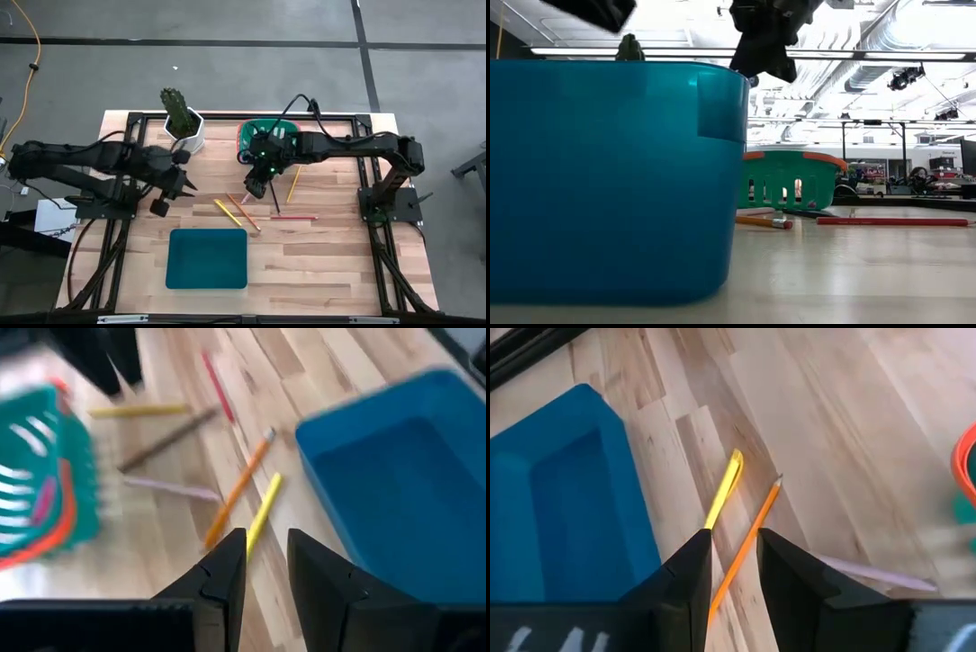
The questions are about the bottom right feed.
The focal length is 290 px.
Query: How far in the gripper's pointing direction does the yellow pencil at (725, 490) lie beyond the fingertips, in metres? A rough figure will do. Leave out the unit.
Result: 0.20
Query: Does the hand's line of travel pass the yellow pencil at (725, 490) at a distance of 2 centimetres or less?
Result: No
